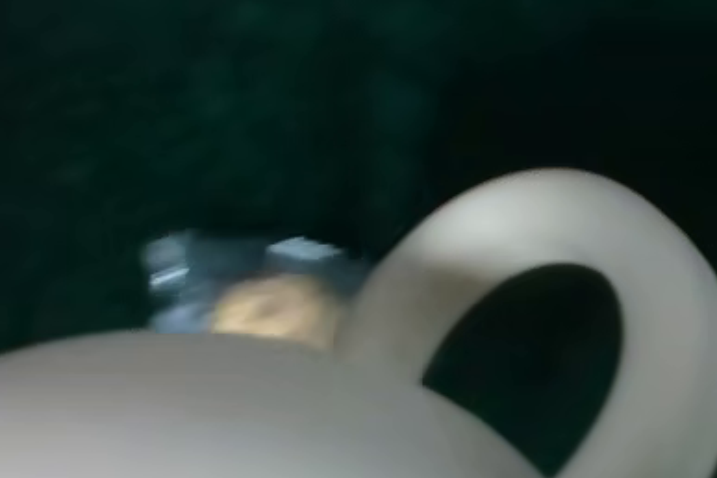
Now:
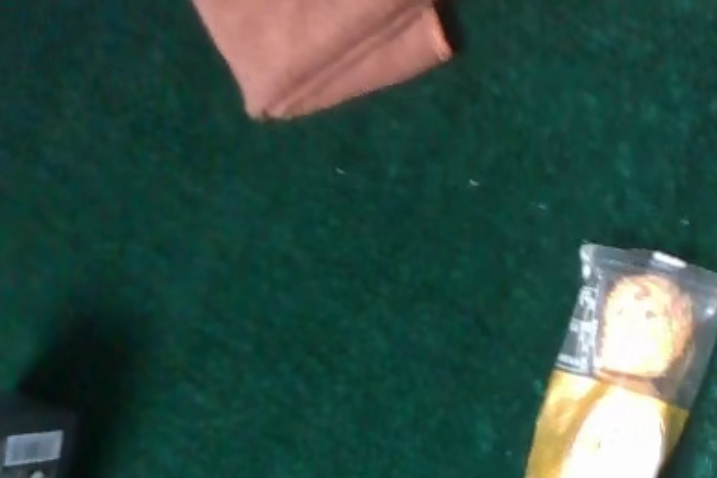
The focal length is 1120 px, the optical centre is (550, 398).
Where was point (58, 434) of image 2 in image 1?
out of view
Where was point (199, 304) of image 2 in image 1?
out of view
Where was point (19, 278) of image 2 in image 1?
out of view
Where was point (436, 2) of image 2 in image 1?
out of view
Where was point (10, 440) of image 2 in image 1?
out of view
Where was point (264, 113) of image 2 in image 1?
out of view
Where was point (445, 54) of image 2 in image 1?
out of view
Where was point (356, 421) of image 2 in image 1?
out of view
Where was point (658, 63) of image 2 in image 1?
out of view
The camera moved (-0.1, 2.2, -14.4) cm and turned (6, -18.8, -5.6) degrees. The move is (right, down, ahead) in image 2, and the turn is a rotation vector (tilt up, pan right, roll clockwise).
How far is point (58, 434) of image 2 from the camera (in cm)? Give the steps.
In image 1: out of view, so can't triangulate
Depth by eye ≈ 41.2 cm
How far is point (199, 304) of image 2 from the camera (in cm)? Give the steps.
In image 1: out of view, so can't triangulate
Depth by eye ≈ 41.5 cm
